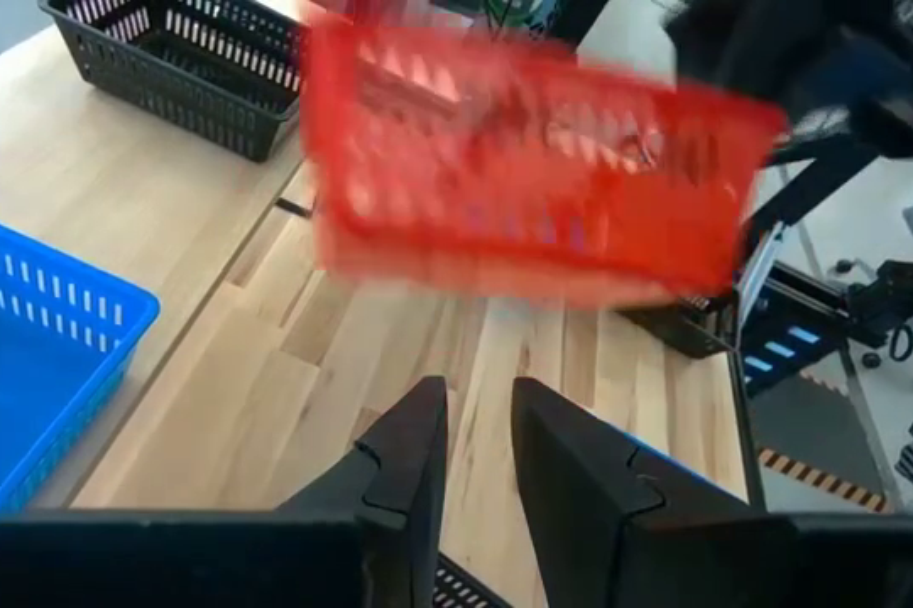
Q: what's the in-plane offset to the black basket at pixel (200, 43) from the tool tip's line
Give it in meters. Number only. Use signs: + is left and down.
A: 0.193, -0.105
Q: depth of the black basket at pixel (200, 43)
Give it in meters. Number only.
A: 0.413
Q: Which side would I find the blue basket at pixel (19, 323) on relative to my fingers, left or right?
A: left
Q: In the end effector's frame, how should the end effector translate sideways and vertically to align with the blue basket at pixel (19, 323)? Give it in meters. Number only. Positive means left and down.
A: 0.213, 0.041
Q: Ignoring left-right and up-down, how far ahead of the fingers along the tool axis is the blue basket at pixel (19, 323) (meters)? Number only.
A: 0.146
